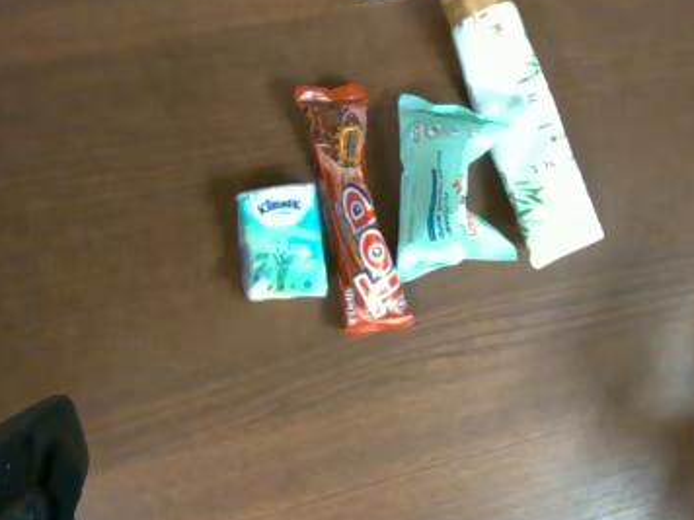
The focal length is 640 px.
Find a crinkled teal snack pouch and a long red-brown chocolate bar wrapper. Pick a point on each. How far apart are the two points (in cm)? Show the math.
Crinkled teal snack pouch: at (449, 135), depth ≈ 42.2 cm
Long red-brown chocolate bar wrapper: at (375, 306), depth ≈ 43.1 cm
Gap across the image ≈ 12.6 cm
Depth gap = 43.1 - 42.2 = 0.9 cm
Distance = √(gap across the image² + depth gap²) = √(12.6² + 0.9²) = 12.6 cm
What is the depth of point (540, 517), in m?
0.457
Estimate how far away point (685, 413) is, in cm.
48.7
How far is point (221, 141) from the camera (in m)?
0.448
